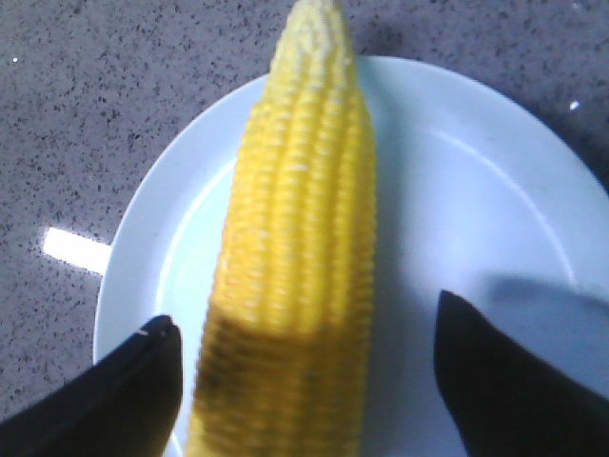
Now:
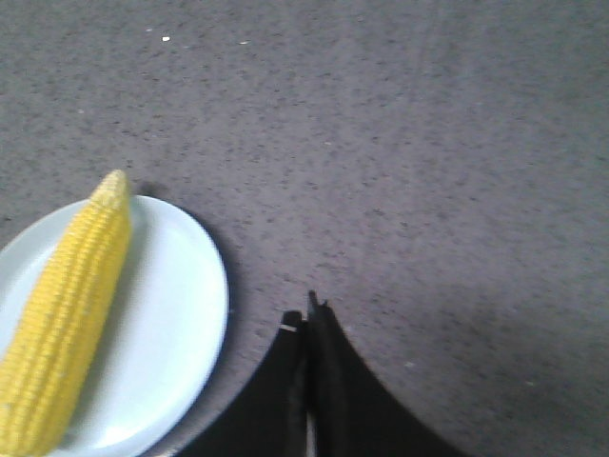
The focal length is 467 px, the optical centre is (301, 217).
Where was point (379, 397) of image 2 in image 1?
on the gripper
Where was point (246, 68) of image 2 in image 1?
out of view
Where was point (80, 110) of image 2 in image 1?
out of view
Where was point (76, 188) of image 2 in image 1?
[228, 67]
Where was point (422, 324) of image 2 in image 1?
out of view
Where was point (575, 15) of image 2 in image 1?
out of view
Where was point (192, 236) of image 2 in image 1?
[503, 139]
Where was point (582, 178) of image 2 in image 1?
out of view
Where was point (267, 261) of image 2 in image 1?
out of view
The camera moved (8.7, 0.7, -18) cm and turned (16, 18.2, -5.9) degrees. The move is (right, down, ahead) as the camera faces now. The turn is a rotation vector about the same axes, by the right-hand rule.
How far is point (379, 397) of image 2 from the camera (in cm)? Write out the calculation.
In image 1: it moves with the camera, so can't triangulate
Estimated depth: about 7.6 cm
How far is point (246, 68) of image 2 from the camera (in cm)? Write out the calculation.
In image 1: out of view, so can't triangulate
Estimated depth: about 40.4 cm
